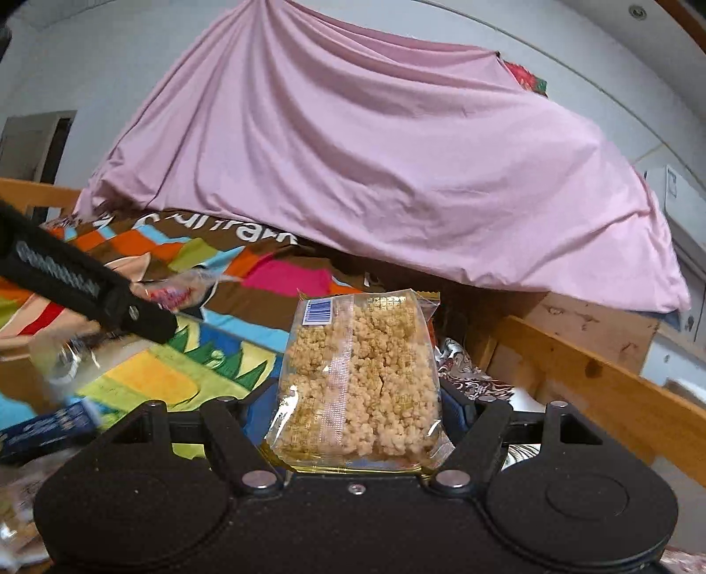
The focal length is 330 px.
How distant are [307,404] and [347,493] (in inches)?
2.58

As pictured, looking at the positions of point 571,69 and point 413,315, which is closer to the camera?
point 413,315

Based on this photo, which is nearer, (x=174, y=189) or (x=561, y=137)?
(x=561, y=137)

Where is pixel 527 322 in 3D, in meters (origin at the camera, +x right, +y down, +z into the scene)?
(0.304, 0.032, 0.532)

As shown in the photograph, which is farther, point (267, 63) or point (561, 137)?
point (267, 63)

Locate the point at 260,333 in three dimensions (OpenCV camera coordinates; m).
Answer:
(-0.143, 0.043, 0.474)

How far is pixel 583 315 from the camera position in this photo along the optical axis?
414mm

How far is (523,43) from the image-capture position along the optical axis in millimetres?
868

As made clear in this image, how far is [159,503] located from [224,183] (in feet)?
2.527

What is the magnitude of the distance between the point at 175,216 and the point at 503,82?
1071mm

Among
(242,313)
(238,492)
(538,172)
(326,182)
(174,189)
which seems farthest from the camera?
(174,189)

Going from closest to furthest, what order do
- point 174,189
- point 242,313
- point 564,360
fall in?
1. point 564,360
2. point 242,313
3. point 174,189

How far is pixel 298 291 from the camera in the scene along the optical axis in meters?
0.541

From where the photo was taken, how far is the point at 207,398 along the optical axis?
0.342 metres

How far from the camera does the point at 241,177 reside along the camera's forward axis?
700 mm

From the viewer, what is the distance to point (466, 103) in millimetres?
585

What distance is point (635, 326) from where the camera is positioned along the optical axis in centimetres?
30.1

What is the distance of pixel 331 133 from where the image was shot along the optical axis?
65.6cm

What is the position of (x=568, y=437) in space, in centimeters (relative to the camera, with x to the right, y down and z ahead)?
(6.0, 3.8, 7.4)

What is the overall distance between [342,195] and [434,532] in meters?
0.649

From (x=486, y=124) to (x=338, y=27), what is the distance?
26.19 inches

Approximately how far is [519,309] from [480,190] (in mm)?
238

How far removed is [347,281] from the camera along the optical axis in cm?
61.6
